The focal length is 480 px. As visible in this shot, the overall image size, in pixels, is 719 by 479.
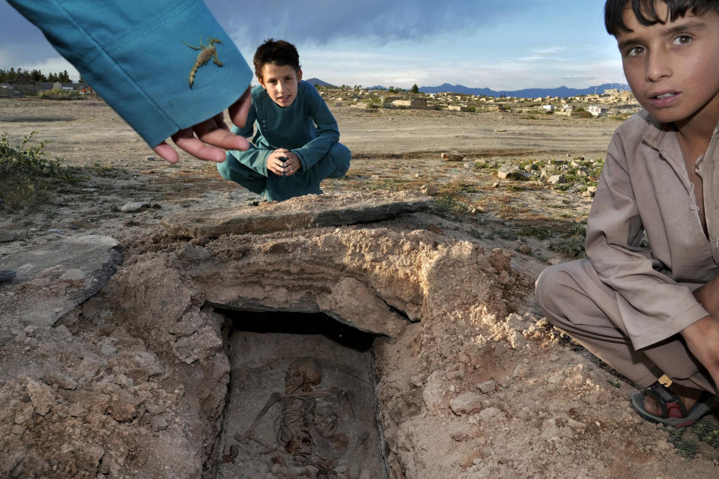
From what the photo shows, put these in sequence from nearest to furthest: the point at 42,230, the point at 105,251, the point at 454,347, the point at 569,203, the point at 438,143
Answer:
the point at 454,347 < the point at 105,251 < the point at 42,230 < the point at 569,203 < the point at 438,143

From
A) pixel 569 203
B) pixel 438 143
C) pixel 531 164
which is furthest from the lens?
pixel 438 143

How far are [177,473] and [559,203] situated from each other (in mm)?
5136

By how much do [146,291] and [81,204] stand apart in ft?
9.81

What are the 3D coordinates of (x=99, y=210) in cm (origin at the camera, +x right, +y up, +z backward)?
(-265, 29, -492)

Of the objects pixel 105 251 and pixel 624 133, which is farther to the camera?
pixel 105 251

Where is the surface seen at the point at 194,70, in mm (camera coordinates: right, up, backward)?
(-422, 432, -1237)

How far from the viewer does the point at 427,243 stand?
303 centimetres

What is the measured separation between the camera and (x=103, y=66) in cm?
123

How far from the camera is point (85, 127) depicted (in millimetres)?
10086

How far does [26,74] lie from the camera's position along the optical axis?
63.9 feet

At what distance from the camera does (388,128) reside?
11.8 meters

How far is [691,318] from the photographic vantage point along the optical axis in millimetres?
1611

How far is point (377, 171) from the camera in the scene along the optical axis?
7.42 m

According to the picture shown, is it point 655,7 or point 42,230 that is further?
point 42,230

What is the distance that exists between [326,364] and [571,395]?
6.71ft

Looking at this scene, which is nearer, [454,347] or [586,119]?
[454,347]

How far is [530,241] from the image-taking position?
4457 mm

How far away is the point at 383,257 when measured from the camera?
2908 mm

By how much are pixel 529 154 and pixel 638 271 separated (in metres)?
8.05

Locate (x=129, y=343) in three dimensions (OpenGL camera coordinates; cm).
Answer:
(-120, -54, -252)

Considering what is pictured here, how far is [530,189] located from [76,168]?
609 centimetres

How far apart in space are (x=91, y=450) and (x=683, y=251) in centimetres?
241
